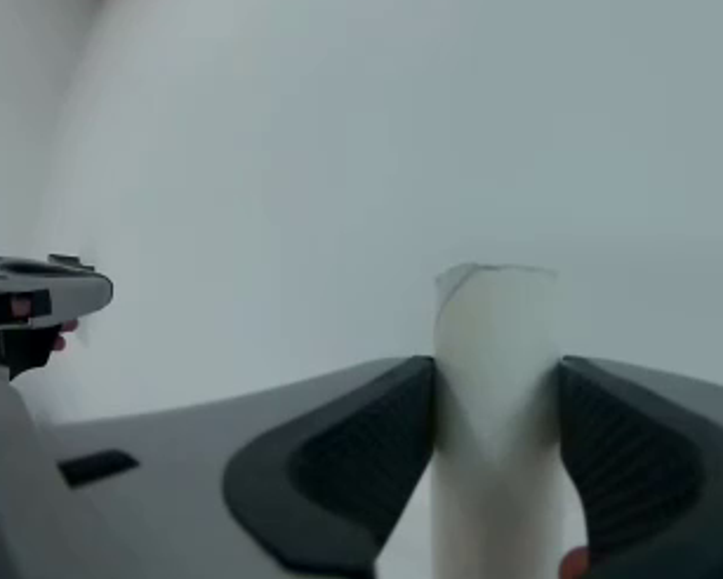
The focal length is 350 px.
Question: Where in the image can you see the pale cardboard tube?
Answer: (498, 469)

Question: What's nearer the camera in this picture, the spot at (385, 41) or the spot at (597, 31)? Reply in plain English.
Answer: The spot at (597, 31).

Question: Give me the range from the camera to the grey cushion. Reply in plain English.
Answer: I don't see the grey cushion anywhere in the frame.

